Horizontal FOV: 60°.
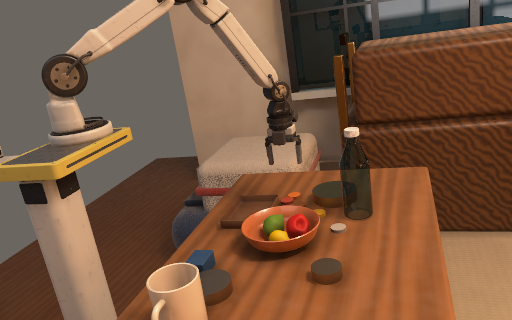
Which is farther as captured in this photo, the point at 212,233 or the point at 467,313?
the point at 467,313

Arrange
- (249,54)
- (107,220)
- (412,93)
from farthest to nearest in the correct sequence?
(107,220), (412,93), (249,54)

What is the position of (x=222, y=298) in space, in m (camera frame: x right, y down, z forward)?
(-0.063, 0.261, 0.835)

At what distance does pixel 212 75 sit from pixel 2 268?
1.93 metres

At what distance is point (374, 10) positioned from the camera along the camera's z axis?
2806 mm

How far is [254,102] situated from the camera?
3.39 m

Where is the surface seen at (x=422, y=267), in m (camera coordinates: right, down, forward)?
(0.317, 0.205, 0.844)

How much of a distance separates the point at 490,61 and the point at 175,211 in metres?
2.16

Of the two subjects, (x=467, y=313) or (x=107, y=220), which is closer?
(x=467, y=313)

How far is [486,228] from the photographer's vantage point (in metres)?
2.25

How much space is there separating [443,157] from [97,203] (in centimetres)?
262.2

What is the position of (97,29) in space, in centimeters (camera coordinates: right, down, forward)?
(-32.9, -27.1, 92.0)

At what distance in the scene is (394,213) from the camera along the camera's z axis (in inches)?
42.20

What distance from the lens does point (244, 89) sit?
337.9cm

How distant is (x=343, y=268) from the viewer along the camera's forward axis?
881mm

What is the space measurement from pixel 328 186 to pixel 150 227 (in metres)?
2.00

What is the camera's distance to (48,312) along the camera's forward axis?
218.3cm

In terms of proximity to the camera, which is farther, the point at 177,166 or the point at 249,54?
the point at 177,166

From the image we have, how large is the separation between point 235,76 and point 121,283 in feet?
5.70

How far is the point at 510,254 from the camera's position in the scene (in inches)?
80.89

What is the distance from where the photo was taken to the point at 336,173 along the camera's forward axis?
138.6 cm

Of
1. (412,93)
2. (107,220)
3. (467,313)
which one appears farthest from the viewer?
(107,220)

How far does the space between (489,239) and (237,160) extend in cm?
131.5
